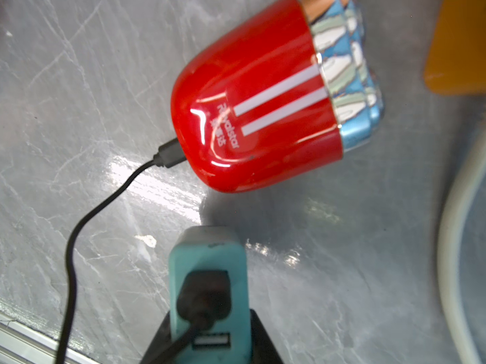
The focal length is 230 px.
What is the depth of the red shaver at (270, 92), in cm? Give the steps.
Physical size ≈ 6.4 cm
Endpoints: (175, 129), (363, 58)
Size in the image = √((363 - 175)² + (129 - 58)²) = 201 px
Depth = focal length × physical size / size in the image = 230 × 6.4 / 201 = 7.3 cm
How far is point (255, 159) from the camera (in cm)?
8.1
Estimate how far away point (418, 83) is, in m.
0.092
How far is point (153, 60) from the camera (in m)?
0.110
